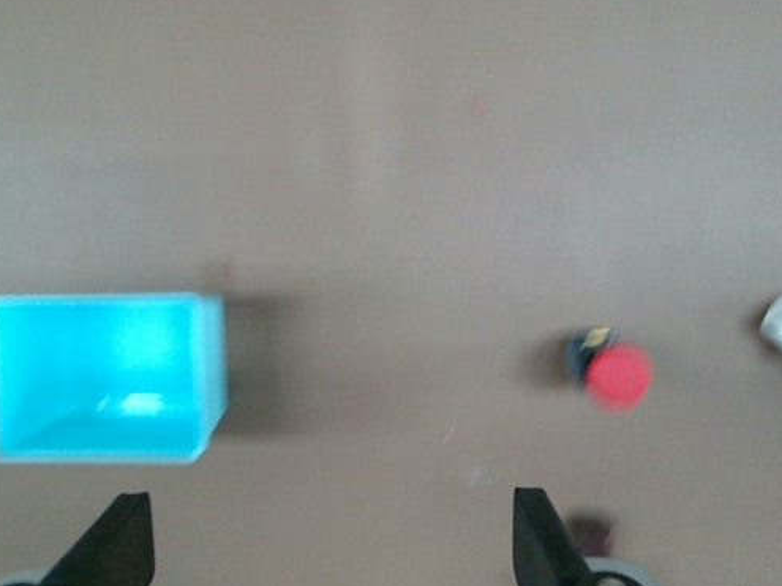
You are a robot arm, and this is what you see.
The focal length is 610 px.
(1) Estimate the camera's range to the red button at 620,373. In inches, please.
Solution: about 15.3 in
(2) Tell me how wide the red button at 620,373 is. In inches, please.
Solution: about 1.7 in
